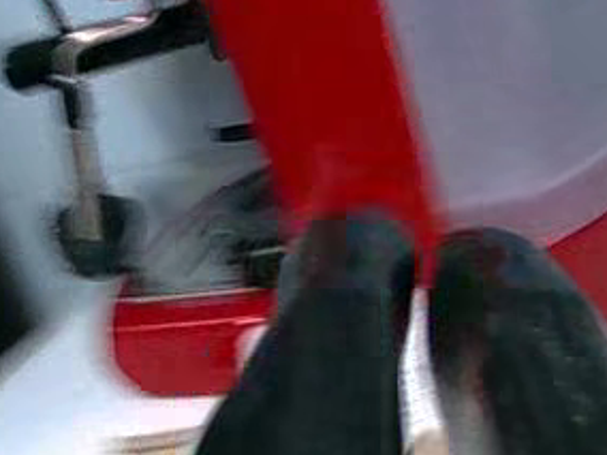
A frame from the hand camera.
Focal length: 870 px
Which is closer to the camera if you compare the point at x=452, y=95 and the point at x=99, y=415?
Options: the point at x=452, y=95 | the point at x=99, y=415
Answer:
the point at x=452, y=95
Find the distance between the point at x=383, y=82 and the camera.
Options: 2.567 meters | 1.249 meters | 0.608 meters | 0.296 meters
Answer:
0.296 meters
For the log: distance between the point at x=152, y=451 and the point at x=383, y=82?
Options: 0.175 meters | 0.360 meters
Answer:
0.175 meters
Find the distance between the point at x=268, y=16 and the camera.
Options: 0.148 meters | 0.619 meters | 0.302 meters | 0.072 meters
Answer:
0.302 meters
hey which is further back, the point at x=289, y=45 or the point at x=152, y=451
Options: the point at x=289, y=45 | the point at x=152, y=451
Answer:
the point at x=152, y=451
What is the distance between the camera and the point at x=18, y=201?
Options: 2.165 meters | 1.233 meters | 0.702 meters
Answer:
0.702 meters
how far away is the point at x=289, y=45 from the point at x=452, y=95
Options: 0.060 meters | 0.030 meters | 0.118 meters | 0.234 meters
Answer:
0.060 meters
